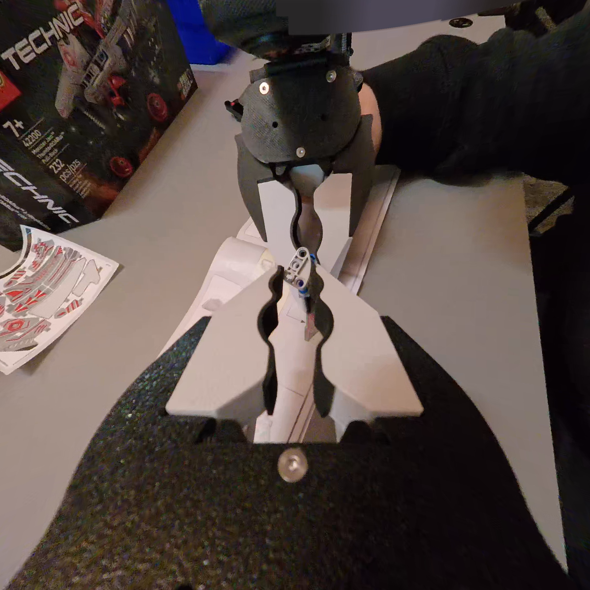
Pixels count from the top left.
(1) Which is nearer to us in this shot, pixel (x=201, y=58) or pixel (x=126, y=168)?
A. pixel (x=201, y=58) B. pixel (x=126, y=168)
Solution: B
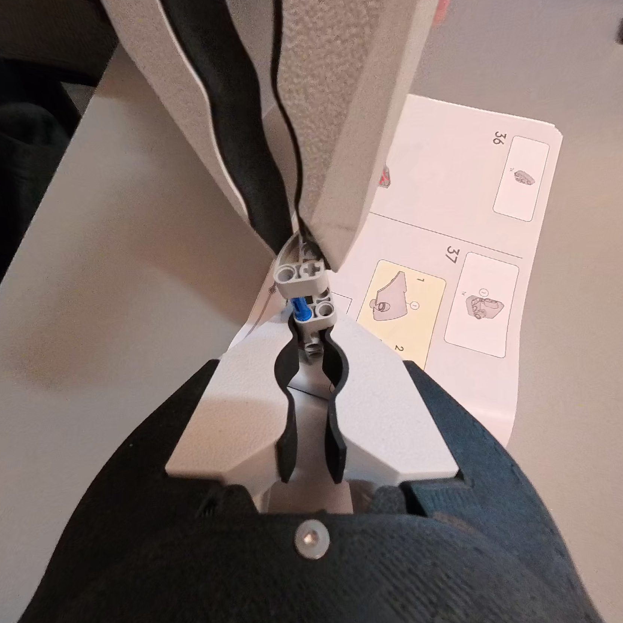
(2) Which is nearer to us in this shot, pixel (x=262, y=179) or pixel (x=64, y=260)?
A. pixel (x=64, y=260) B. pixel (x=262, y=179)
Solution: B
